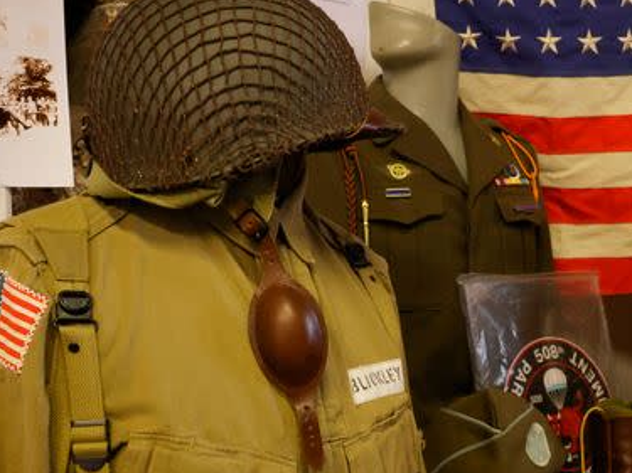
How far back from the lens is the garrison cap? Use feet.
Somewhere near 4.0 ft.
